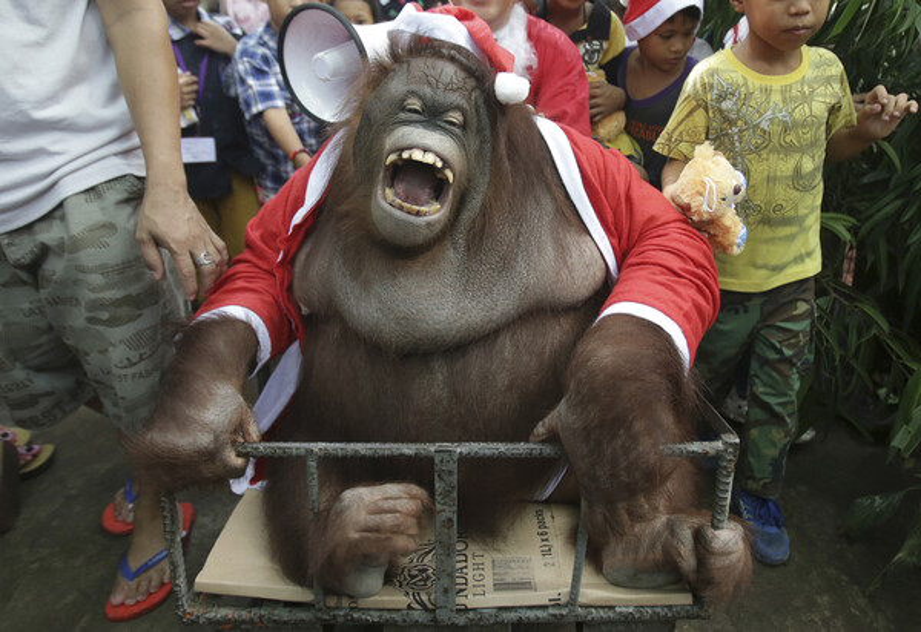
Operator: narrower than 0.083 metres, the blue flip flop near 143,568?
A: Yes
B: No
Robot: B
Operator: Which one is more distant from the lens: the blue flip flop near 143,568 or the red santa jacket near 599,195?
A: the blue flip flop
B: the red santa jacket
Robot: A
Operator: Say how far the blue flip flop near 143,568 is from the red santa jacket near 599,195.
A: 0.6 metres
B: 1.1 metres
Robot: B
